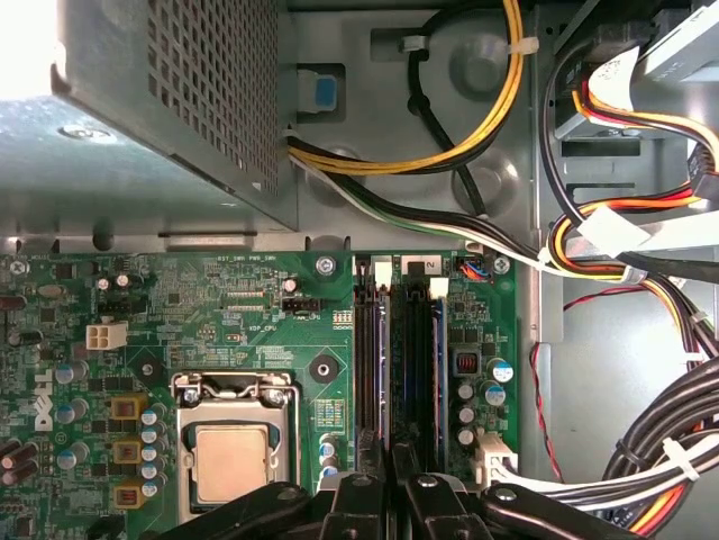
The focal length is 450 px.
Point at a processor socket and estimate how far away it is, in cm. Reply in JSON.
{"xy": [235, 461], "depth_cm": 18.1}
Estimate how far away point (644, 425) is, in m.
0.138
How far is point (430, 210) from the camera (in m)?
0.184
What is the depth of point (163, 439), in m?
0.185
